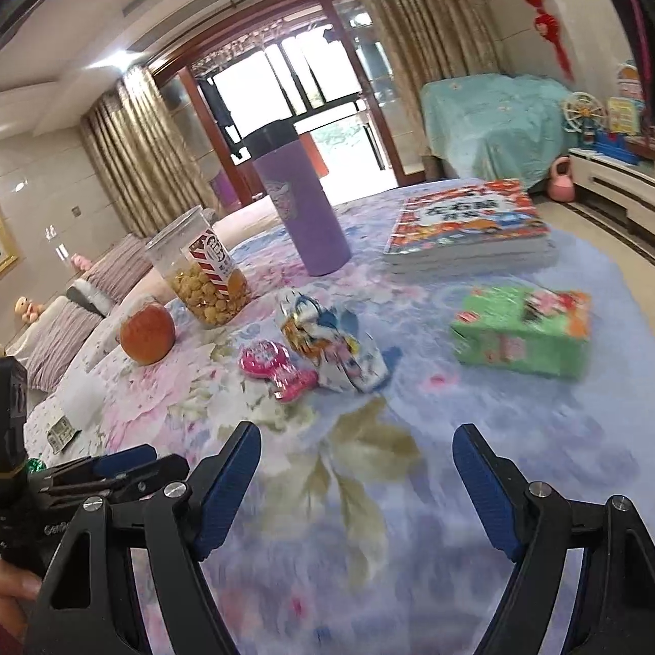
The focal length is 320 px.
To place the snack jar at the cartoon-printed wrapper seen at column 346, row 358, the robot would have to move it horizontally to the right in the image.
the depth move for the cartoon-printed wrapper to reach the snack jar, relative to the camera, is farther
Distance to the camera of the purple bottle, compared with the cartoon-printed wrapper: farther.
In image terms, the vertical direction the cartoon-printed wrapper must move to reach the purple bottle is up.
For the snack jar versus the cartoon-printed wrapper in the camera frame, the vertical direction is up.
